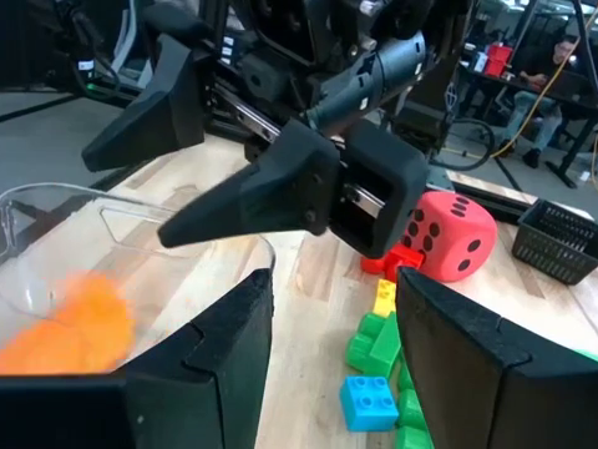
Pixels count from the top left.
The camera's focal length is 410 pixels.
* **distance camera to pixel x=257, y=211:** 0.18 m
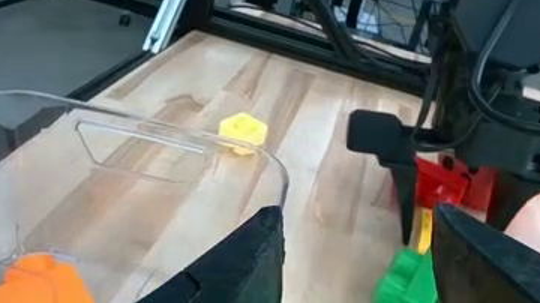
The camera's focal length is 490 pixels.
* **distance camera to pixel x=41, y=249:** 0.33 m
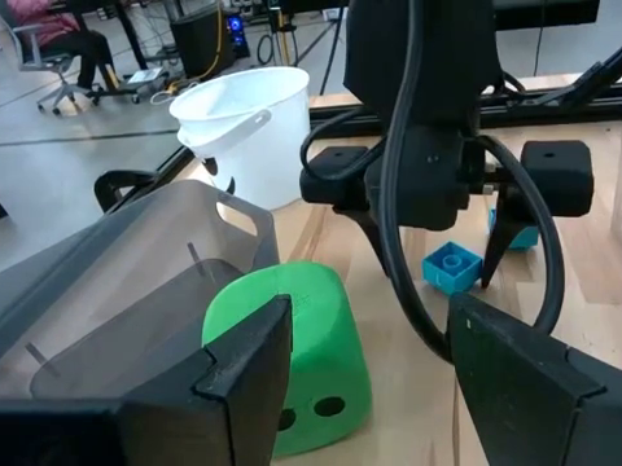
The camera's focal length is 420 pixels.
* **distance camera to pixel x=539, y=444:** 0.07 m
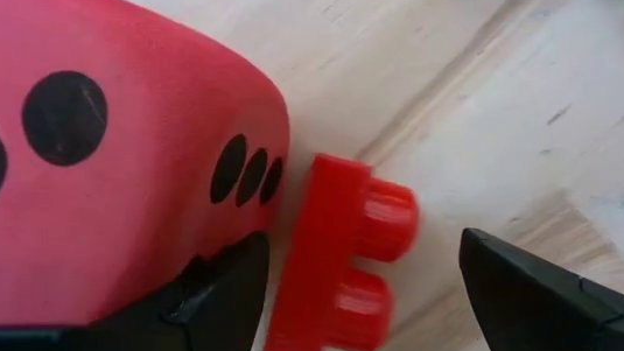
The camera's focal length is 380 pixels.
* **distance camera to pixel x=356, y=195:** 0.10 m
